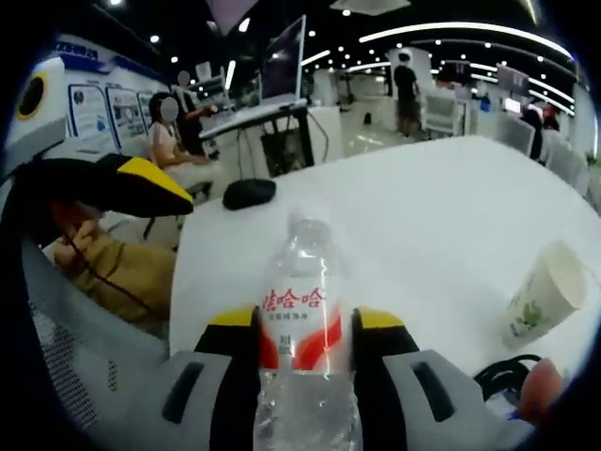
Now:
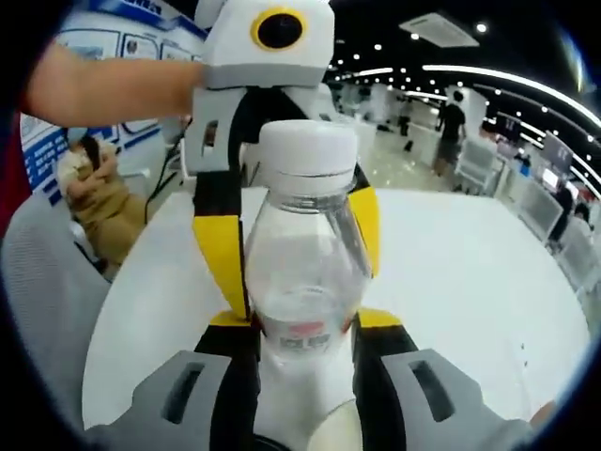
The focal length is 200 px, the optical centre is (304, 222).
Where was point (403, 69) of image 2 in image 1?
[340, 48]
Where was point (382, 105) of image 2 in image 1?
[329, 89]
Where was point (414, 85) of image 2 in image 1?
[354, 59]
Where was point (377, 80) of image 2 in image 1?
[316, 66]
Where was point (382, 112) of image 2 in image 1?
[331, 95]
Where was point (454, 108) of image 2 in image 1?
[402, 69]
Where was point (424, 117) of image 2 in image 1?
[372, 88]
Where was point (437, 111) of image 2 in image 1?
[382, 78]
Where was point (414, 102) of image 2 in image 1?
[358, 77]
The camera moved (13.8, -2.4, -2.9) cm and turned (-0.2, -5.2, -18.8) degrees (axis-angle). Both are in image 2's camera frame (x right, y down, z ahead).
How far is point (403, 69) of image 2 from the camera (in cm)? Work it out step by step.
Match in image 1: (340, 48)
Lens distortion: too large to triangulate
Depth ~ 344.1 cm
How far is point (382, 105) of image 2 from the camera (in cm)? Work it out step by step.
Match in image 1: (329, 89)
Lens distortion: too large to triangulate
Depth ~ 420.4 cm
